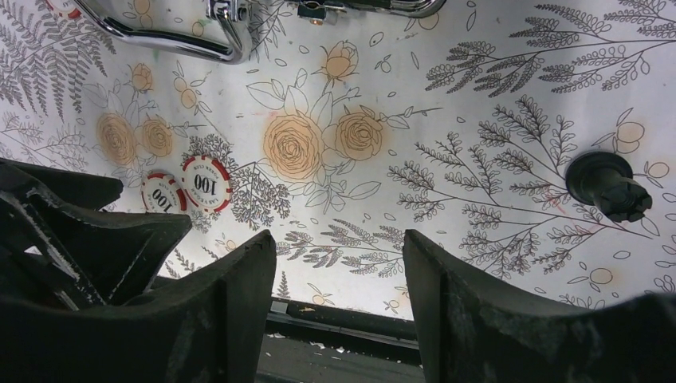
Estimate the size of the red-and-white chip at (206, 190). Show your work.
Real size ≈ 3.9 cm
Edge pixels: (206, 156), (206, 211)
Size in pixels = 211 - 156 = 55 px
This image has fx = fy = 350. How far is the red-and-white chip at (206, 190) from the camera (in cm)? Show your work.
Depth = focal length · real size / size in pixels = 350 · 3.9 / 55 = 24.8 cm
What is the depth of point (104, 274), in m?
0.18
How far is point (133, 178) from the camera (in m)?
0.26
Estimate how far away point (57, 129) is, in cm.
27.3
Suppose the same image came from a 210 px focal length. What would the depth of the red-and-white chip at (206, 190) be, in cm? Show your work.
Depth = focal length · real size / size in pixels = 210 · 3.9 / 55 = 14.9 cm
